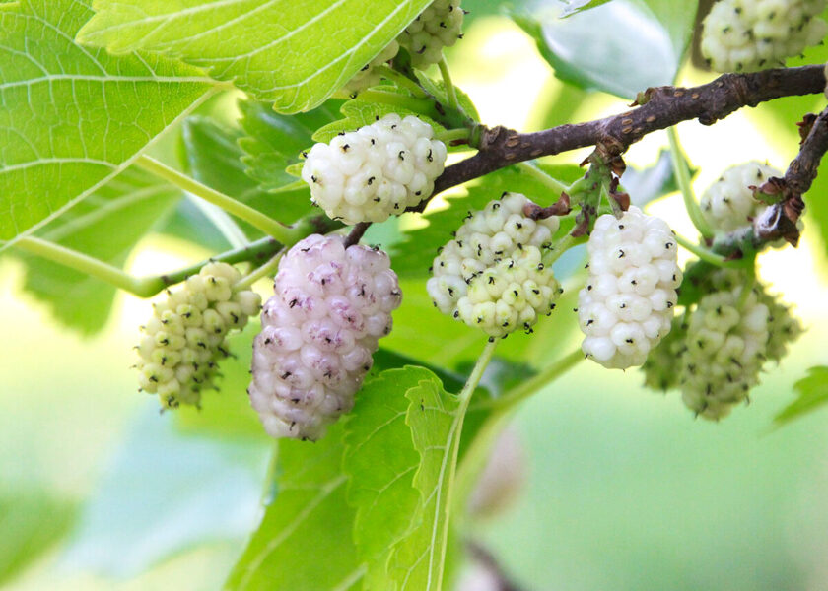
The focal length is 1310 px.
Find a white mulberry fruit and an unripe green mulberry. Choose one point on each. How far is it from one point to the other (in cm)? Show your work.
White mulberry fruit: at (320, 333), depth ≈ 15.1 cm
Unripe green mulberry: at (192, 334), depth ≈ 16.2 cm
Gap across the image ≈ 1.7 cm
Depth gap = 16.2 - 15.1 = 1.1 cm
Total distance = √(gap across the image² + depth gap²) = √(1.7² + 1.1²) = 2.0 cm
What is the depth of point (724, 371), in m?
0.170
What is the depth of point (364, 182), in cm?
14.0
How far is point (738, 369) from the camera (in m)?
0.170
